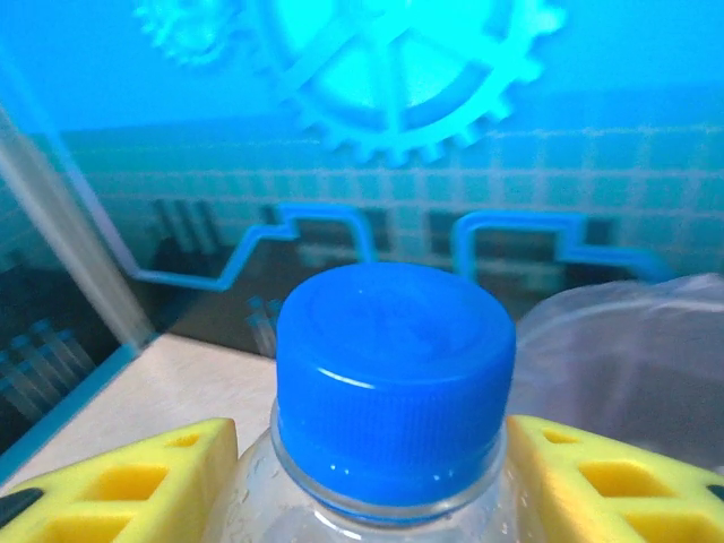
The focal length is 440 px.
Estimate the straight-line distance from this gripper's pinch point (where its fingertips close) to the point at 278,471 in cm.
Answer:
2.3

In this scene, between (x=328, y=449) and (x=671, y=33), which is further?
(x=671, y=33)

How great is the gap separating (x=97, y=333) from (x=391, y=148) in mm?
692

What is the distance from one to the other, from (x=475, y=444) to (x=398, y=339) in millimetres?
18

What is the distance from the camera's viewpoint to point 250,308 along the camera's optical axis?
0.690 m

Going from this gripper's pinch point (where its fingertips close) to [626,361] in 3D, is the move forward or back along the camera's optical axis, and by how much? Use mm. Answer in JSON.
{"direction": "forward", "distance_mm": 242}

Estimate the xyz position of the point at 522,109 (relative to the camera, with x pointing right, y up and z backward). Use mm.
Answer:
(130, 137, -360)

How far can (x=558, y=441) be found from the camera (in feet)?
0.256

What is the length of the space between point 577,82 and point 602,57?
22 millimetres

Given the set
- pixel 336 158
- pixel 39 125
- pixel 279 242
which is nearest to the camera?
pixel 336 158

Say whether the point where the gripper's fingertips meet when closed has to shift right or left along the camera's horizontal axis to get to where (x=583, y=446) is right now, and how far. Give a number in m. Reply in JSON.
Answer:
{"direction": "right", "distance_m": 0.036}

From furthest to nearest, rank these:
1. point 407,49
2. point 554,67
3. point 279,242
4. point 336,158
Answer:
point 279,242
point 336,158
point 407,49
point 554,67

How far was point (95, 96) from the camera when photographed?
55.7 cm

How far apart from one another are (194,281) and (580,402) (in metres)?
0.583

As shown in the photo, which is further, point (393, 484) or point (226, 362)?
point (226, 362)

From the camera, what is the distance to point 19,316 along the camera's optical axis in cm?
69.8

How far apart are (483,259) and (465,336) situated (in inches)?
16.28

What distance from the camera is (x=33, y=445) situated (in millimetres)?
698

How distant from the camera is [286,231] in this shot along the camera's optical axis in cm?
55.6

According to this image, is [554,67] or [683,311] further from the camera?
[554,67]

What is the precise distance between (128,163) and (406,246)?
0.408m

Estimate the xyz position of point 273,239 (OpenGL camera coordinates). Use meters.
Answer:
(-0.117, 0.048, -0.575)

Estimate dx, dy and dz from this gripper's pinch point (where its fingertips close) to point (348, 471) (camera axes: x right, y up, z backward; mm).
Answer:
(-3, 7, 31)

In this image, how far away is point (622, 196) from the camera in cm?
36.7

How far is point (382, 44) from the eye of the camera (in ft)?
1.234

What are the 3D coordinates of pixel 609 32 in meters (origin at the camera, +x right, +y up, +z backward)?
(0.172, 0.171, -0.307)

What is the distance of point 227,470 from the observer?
2.73 inches
